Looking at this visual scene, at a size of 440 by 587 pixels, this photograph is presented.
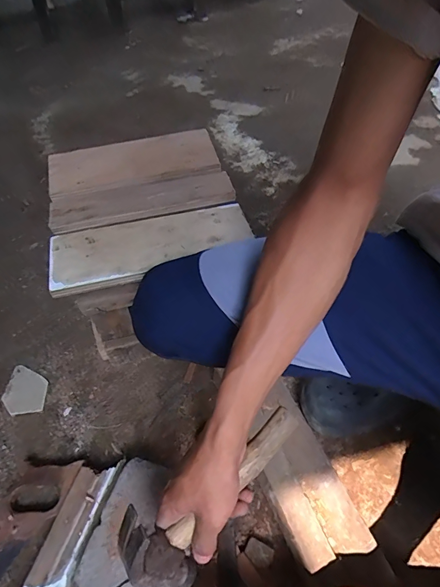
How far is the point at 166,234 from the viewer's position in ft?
1.700

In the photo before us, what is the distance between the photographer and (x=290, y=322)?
34.3 centimetres

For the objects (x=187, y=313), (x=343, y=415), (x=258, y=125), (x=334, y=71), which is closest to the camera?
(x=187, y=313)

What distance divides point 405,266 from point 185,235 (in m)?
0.276

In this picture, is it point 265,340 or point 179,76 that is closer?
point 265,340

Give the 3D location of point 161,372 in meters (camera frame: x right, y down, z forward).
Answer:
(-0.107, 0.144, 0.665)

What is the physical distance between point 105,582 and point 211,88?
1531mm

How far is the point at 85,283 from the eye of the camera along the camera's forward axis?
0.466m

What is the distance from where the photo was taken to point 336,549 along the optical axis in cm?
46.4

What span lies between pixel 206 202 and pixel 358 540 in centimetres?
50.2

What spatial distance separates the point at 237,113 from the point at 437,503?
1217 mm

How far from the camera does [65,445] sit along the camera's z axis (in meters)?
0.583

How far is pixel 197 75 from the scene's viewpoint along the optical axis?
4.964 feet

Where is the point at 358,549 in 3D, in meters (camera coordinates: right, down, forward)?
(0.174, 0.324, 0.466)

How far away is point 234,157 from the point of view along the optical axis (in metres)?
1.108

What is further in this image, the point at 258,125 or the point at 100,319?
the point at 258,125

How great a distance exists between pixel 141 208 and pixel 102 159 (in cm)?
14.3

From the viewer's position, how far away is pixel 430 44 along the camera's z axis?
9.62 inches

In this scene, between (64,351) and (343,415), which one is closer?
(343,415)

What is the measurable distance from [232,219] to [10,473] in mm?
515

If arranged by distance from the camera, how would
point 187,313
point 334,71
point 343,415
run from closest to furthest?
point 187,313 → point 343,415 → point 334,71

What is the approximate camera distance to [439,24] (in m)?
0.237

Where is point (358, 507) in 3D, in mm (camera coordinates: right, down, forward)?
(201, 310, 537)
